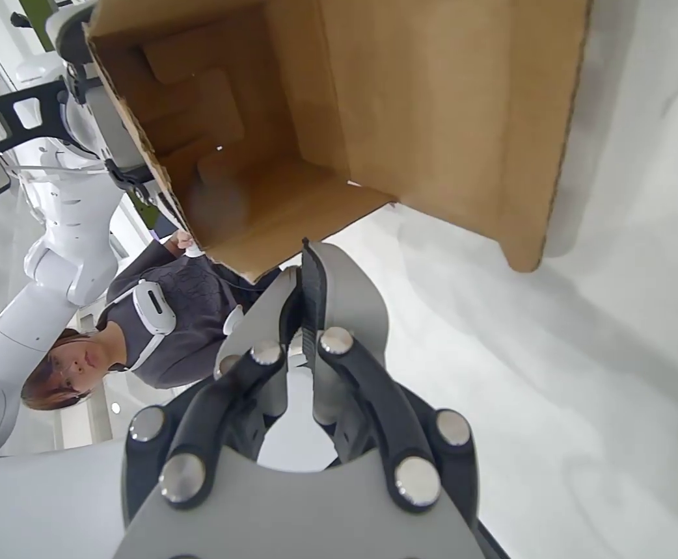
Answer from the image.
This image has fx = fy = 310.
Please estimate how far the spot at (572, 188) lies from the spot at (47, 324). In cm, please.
63.5 centimeters
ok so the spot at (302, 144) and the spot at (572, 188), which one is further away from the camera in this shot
the spot at (302, 144)
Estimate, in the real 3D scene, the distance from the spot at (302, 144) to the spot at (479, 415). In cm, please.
17.6 centimeters
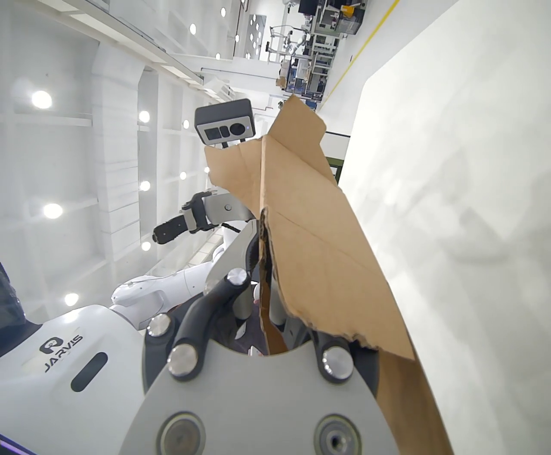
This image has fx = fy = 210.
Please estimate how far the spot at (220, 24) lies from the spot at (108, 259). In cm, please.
716.8 centimeters
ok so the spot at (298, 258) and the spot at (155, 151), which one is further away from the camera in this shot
the spot at (155, 151)
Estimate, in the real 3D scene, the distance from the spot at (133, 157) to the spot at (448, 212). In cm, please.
569.4 centimeters
